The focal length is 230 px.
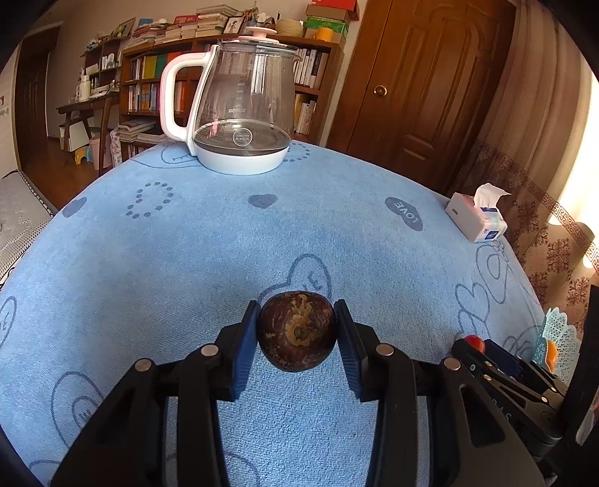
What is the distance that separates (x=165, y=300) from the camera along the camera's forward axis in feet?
0.48

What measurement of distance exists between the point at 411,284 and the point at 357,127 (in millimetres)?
1199

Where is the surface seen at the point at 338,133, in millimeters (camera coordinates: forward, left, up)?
(1206, -243, 662)

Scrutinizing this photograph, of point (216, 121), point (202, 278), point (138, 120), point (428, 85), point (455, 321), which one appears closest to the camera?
point (202, 278)

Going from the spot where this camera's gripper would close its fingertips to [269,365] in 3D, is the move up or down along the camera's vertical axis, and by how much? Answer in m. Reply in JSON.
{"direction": "down", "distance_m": 0.043}

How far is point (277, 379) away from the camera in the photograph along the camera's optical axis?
13.1 cm

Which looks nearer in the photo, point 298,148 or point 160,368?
point 160,368

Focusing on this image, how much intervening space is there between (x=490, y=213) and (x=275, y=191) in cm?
38.5

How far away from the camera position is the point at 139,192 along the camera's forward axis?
0.701 feet

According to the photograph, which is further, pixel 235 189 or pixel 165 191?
pixel 235 189

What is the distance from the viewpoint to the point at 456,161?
3.451 ft

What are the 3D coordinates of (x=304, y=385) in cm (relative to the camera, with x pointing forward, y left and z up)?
(13.1, -0.5, -9.0)

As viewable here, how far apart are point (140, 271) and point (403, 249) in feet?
0.89

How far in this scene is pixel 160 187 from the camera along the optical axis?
0.23 m

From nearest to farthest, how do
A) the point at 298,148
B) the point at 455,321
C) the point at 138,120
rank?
the point at 455,321
the point at 298,148
the point at 138,120

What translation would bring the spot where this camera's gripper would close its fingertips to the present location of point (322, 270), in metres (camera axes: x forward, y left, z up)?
(0.074, -0.023, 0.014)

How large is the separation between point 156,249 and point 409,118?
52.63 inches

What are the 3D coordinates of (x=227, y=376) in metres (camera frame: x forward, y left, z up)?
(0.065, 0.023, -0.042)

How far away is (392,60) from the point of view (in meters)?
0.85

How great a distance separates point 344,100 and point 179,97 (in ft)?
3.39

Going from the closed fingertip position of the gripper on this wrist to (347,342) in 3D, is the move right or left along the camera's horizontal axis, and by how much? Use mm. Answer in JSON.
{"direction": "right", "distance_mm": 20}

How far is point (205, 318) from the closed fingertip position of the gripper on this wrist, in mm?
68

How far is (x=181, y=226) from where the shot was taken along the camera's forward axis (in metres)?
0.20

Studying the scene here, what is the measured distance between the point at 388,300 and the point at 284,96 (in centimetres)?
28.3

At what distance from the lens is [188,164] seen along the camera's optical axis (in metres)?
0.28

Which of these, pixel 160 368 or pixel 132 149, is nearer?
pixel 160 368

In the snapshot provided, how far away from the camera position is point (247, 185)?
0.27 meters
